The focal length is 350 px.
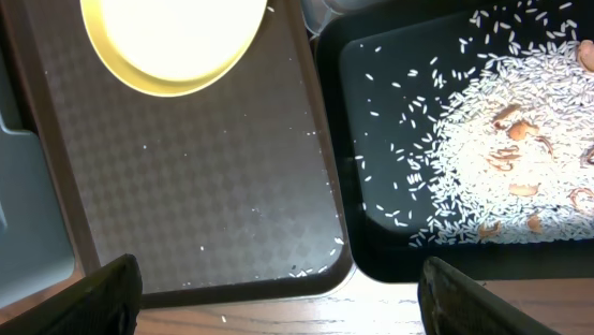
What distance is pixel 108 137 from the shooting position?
0.342 m

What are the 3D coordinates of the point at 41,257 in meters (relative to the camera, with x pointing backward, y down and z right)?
(-0.353, 0.095, -0.272)

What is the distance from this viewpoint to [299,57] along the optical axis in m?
0.277

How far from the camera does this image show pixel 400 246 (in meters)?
0.281

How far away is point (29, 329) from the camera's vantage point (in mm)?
60

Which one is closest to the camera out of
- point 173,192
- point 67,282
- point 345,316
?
point 345,316

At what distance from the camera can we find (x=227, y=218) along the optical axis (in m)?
0.319

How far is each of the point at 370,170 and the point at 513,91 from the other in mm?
109

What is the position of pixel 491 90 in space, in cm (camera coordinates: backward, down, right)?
(-24.5, -5.3, 13.4)

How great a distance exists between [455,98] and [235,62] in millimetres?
166

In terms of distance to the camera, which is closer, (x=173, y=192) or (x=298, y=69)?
(x=298, y=69)

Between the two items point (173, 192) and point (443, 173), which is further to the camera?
point (173, 192)

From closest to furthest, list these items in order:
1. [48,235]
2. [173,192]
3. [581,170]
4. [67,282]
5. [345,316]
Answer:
[581,170] → [345,316] → [173,192] → [48,235] → [67,282]

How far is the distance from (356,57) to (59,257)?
1.226ft

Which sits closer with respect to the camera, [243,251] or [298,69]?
[298,69]

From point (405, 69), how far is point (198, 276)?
264 mm

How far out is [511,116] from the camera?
244 millimetres

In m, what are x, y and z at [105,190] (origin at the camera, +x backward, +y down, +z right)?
(-0.354, 0.024, -0.202)

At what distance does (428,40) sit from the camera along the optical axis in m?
0.251

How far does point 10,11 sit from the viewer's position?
351 millimetres

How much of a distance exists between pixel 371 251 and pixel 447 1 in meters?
0.190

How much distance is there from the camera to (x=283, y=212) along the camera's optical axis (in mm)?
303

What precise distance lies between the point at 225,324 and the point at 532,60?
1.107 ft
